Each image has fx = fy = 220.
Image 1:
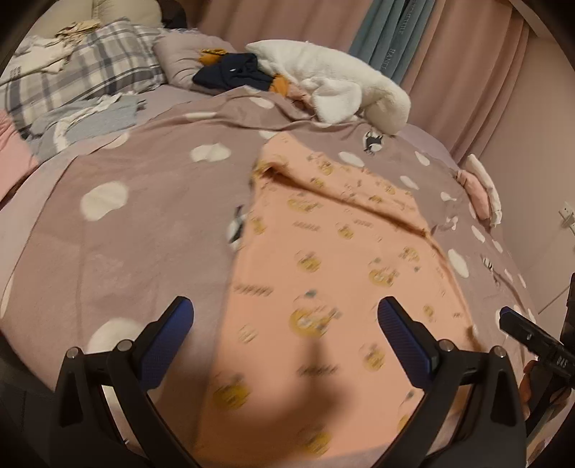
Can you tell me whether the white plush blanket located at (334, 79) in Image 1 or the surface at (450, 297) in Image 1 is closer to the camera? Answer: surface at (450, 297) in Image 1
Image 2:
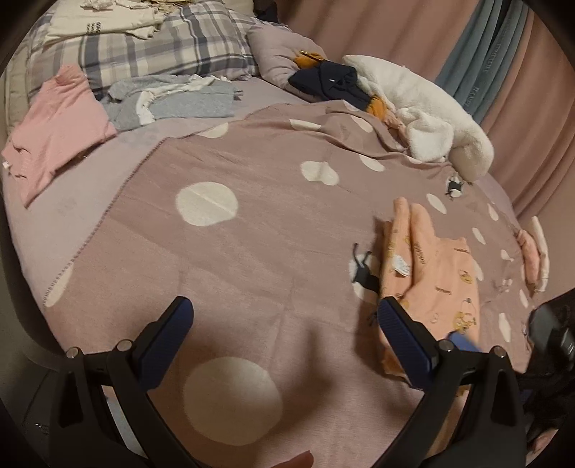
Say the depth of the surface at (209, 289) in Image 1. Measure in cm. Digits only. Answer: 17.6
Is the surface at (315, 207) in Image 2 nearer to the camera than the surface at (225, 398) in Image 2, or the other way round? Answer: surface at (225, 398) in Image 2
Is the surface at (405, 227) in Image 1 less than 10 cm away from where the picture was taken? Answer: No.
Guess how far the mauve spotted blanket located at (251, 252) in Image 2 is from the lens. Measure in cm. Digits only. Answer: 18.7
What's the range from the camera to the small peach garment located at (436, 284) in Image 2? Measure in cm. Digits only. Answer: 18.4
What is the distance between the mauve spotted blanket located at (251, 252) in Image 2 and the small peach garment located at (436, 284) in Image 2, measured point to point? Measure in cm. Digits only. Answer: 18.6
